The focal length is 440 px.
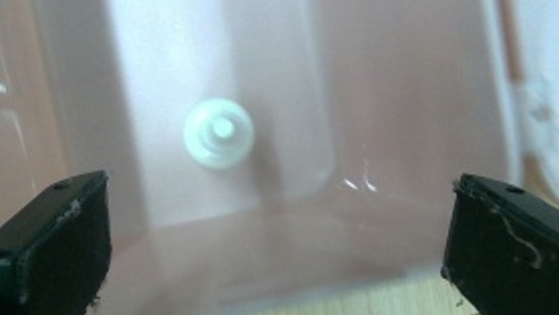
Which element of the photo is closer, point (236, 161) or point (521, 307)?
point (521, 307)

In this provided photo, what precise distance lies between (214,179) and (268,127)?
40mm

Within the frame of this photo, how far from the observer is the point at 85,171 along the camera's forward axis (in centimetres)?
21.8

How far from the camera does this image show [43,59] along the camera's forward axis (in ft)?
0.696

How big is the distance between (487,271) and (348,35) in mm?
171

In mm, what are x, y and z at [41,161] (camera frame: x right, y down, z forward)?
(-122, 2, 213)

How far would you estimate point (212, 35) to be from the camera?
23.0cm

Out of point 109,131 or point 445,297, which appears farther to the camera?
point 445,297

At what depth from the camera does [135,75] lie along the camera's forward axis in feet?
0.729

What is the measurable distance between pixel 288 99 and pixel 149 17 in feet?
0.275

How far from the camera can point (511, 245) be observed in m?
0.083

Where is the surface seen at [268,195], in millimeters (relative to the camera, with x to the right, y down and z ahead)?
(-6, 21, 238)

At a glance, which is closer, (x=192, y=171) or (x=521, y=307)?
(x=521, y=307)

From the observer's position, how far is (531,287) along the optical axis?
0.079 meters

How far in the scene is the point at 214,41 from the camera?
0.230 m

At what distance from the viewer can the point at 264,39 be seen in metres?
0.235

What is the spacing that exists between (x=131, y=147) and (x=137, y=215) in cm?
3.6

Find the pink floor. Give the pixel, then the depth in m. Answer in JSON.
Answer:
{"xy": [212, 49], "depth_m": 0.230}
